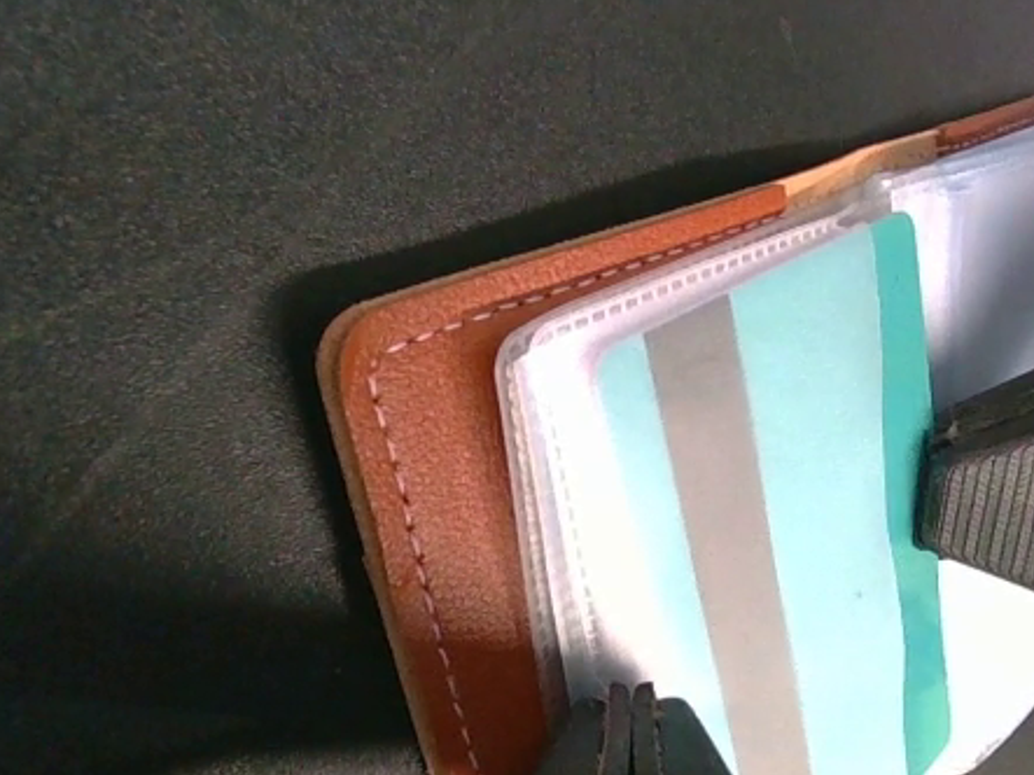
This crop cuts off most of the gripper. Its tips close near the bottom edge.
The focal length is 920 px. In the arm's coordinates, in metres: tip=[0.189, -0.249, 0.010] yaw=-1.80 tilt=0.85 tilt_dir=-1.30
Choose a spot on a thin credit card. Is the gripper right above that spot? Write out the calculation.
Thin credit card: pixel (769, 414)
Going straight down, the gripper lands at: (583, 725)
Gap right in the picture: about 0.020 m
Gap up in the picture: about 0.033 m
Picture right, in the arm's axes = (cos(yaw), sin(yaw)) = (cos(-1.80), sin(-1.80)) = (-0.227, -0.974)
Picture up, in the arm's axes = (-sin(yaw), cos(yaw)) = (0.974, -0.227)
Move = gap right * picture right + gap up * picture up = 0.020 * (-0.227, -0.974) + 0.033 * (0.974, -0.227) = (0.028, -0.027) m
Goal = tip + move = (0.189, -0.249) + (0.028, -0.027) = (0.217, -0.276) m
Length of the move = sqrt(0.028^2 + (-0.027)^2) = 0.039 m
Lined up (within 0.02 m)? 0.039 >= 0.02, so no
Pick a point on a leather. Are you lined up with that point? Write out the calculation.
Leather: pixel (404, 362)
Going straight down, the gripper lands at: (583, 725)
Gap right in the picture: about -0.025 m
Gap up in the picture: about 0.040 m
Picture right, in the arm's axes = (cos(yaw), sin(yaw)) = (cos(-1.80), sin(-1.80)) = (-0.227, -0.974)
Picture up, in the arm's axes = (-sin(yaw), cos(yaw)) = (0.974, -0.227)
Move = gap right * picture right + gap up * picture up = -0.025 * (-0.227, -0.974) + 0.040 * (0.974, -0.227) = (0.045, 0.015) m
Goal = tip + move = (0.189, -0.249) + (0.045, 0.015) = (0.234, -0.234) m
Length of the move = sqrt(0.045^2 + 0.015^2) = 0.047 m
Lined up (within 0.02 m)? 0.047 >= 0.02, so no
